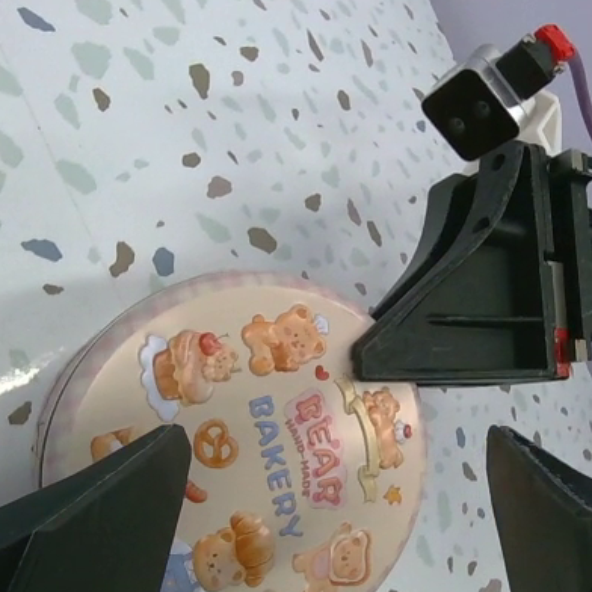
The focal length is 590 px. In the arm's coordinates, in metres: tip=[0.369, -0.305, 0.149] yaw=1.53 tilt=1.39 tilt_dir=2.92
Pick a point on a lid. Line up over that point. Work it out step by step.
Lid: pixel (302, 502)
Going straight down, the gripper lands at: (200, 481)
Offset right in the image ≈ 0.037 m
Offset up in the image ≈ -0.001 m
Image right, in the arm's axes = (cos(yaw), sin(yaw)) = (cos(1.53), sin(1.53)) = (0.041, 0.999)
Image up, in the arm's axes = (-sin(yaw), cos(yaw)) = (-0.999, 0.041)
Move = offset right · image right + offset up · image up = 0.037 · (0.041, 0.999) + (-0.001) · (-0.999, 0.041) = (0.003, 0.037) m
New position = tip + move = (0.369, -0.305) + (0.003, 0.037) = (0.372, -0.268) m
Distance to move = √(0.003² + 0.037²) = 0.037 m
Lined up to begin with (within 0.02 m)? 0.037 ≥ 0.02, so no
